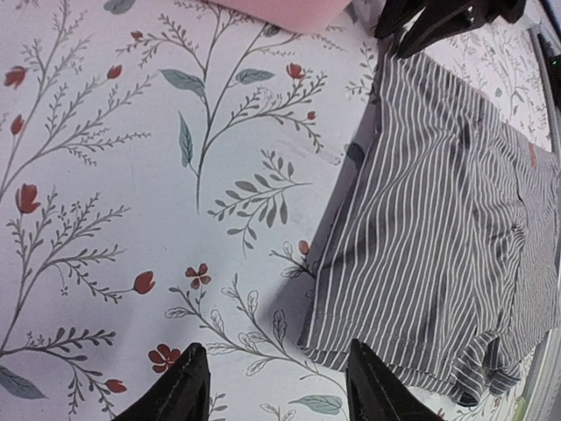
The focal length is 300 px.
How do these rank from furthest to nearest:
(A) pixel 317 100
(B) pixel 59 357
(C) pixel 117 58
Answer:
(A) pixel 317 100, (C) pixel 117 58, (B) pixel 59 357

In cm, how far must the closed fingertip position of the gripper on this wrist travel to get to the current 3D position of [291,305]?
5.5

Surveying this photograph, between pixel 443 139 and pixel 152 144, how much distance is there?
20.1cm

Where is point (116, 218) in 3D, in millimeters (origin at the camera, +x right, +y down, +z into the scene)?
(-76, 6, 127)

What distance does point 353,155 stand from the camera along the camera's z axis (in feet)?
0.568

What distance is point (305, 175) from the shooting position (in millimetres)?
161

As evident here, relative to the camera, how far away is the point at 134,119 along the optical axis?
0.443ft

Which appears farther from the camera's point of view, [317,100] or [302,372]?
[317,100]

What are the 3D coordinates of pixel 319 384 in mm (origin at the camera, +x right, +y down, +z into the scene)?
(23, 101, 147)

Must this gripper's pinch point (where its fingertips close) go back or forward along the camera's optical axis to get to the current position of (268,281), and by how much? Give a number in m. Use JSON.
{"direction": "forward", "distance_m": 0.053}

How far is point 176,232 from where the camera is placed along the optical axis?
136mm

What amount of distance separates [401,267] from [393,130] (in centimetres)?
8.9

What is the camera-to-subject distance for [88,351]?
0.113 m

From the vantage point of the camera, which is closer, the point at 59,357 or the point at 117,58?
the point at 59,357

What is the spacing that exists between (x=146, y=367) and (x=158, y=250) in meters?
0.059

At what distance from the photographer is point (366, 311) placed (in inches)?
6.37

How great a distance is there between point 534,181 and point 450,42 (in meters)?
0.184

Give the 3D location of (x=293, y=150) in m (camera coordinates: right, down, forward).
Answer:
(0.008, -0.030, 0.161)

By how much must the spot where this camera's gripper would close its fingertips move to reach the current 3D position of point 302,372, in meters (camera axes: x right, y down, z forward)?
(0.013, 0.038, 0.052)

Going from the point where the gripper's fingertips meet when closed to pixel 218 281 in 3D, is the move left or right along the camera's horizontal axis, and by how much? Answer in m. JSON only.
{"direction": "left", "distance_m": 0.029}

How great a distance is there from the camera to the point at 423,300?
17.7cm

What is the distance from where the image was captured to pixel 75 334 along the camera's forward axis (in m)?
0.112

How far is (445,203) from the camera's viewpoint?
0.638 feet

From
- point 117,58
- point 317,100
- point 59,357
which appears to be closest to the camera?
point 59,357

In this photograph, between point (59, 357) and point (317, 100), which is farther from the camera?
point (317, 100)

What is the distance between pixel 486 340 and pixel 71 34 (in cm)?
36.0

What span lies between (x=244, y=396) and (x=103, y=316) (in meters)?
0.082
